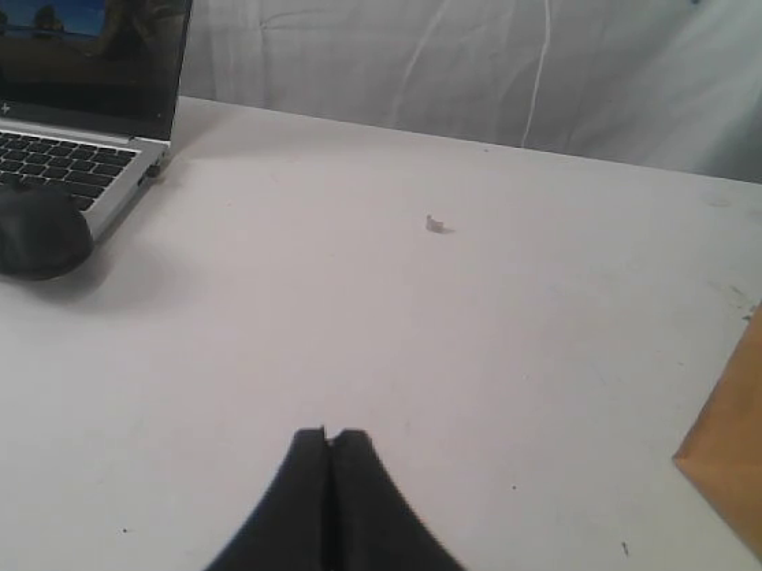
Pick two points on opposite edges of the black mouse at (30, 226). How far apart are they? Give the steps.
Real span ≈ 6.1 cm
Edges: (24, 185), (38, 280)
Apparent span = sqrt((38 - 24)^2 + (280 - 185)^2) = 96 px
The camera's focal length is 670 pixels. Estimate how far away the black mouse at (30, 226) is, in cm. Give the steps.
Distance from the camera = focal length * real span / apparent span = 670 * 6.1 / 96 = 42.6 cm
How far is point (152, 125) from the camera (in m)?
0.577
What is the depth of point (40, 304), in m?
0.416
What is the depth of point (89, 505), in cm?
30.6
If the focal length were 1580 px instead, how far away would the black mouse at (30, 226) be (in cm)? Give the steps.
Distance from the camera = focal length * real span / apparent span = 1580 * 6.1 / 96 = 100.4 cm
